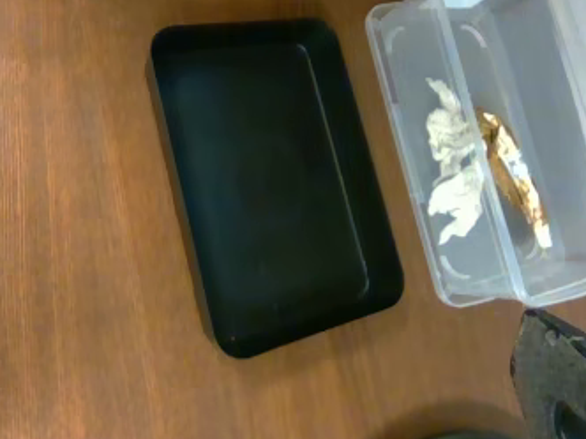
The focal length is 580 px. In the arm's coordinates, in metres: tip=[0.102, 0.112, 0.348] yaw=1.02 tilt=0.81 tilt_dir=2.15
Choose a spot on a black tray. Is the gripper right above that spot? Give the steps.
Black tray: at (281, 205)
Spot straight below the gripper: (37, 300)
Gap right in the image: about 0.204 m
Gap up in the image: about 0.084 m
Image right, in the arm's axes = (cos(yaw), sin(yaw)) = (cos(1.02), sin(1.02)) = (0.523, 0.852)
Image up, in the arm's axes = (-sin(yaw), cos(yaw)) = (-0.852, 0.523)
Move = gap right * image right + gap up * image up = 0.204 * (0.523, 0.852) + 0.084 * (-0.852, 0.523) = (0.035, 0.218) m
Goal = tip + move = (0.102, 0.112) + (0.035, 0.218) = (0.137, 0.330) m
Distance to move = sqrt(0.035^2 + 0.218^2) = 0.221 m
Lined up (within 0.02 m)? 0.221 >= 0.02, so no
